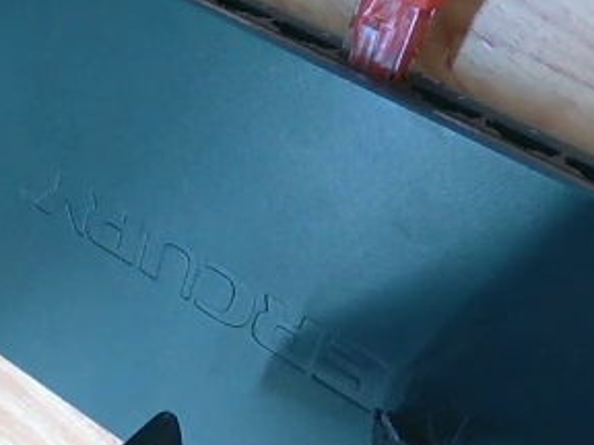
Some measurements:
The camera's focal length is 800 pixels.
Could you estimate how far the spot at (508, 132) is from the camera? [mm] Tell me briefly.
Along the camera's viewing axis, the spot at (508, 132) is 140 millimetres out.
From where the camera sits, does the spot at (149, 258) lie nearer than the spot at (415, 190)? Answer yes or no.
no
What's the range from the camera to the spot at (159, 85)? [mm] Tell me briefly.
The spot at (159, 85) sits 153 millimetres from the camera.
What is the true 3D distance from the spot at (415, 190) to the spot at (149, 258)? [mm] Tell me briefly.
distance from the spot at (415, 190) to the spot at (149, 258) is roughly 60 millimetres
